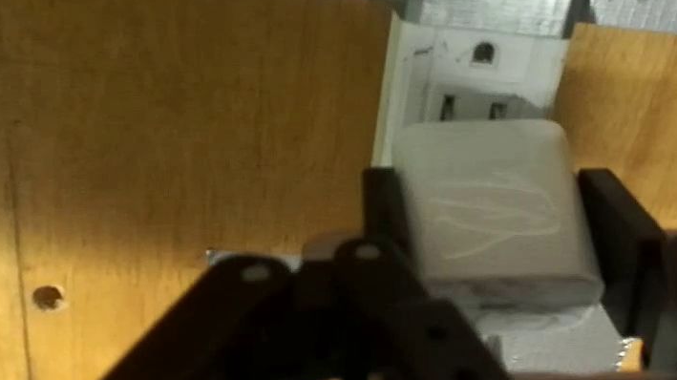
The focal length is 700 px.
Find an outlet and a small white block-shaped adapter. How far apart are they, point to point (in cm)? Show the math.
Outlet: pixel (464, 74), depth: about 17.8 cm
Small white block-shaped adapter: pixel (502, 244), depth: about 15.0 cm
Offset in the image plane: about 4.1 cm
Depth offset = 17.8 - 15.0 = 2.8 cm
Distance = sqrt(offset in the image plane^2 + depth offset^2) = sqrt(4.1^2 + 2.8^2) = 5.0 cm
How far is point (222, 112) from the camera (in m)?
0.206
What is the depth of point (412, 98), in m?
0.181
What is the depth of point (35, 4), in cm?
18.9
